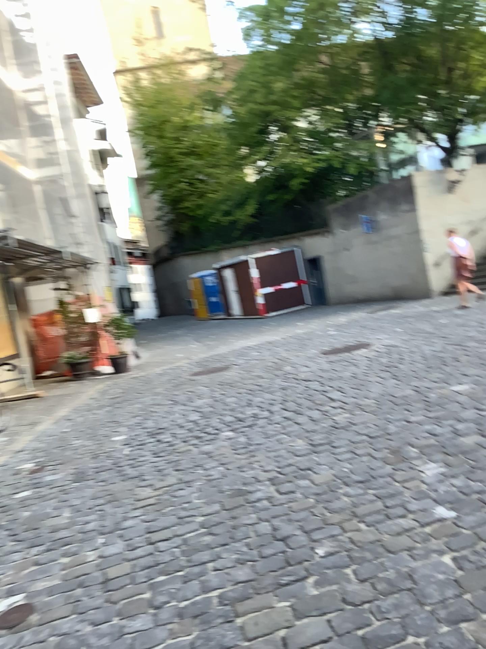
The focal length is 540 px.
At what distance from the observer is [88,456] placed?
4832 mm

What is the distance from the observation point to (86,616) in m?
2.39

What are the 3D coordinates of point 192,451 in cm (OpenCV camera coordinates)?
(-40, 108, 433)

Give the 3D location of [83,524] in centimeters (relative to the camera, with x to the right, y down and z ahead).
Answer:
(-99, 129, 336)

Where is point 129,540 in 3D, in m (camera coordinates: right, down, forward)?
(-0.63, 1.24, 3.01)

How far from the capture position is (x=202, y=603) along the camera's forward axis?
2.26m

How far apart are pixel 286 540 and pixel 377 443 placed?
1236 millimetres

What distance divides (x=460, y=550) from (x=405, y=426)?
1.65m

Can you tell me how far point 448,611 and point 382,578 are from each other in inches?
12.4

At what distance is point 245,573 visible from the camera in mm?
2412

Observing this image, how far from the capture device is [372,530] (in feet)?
8.28

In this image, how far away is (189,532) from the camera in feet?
9.64

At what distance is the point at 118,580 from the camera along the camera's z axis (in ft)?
8.55

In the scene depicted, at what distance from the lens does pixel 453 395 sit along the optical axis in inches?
167

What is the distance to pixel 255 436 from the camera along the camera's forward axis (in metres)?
4.38
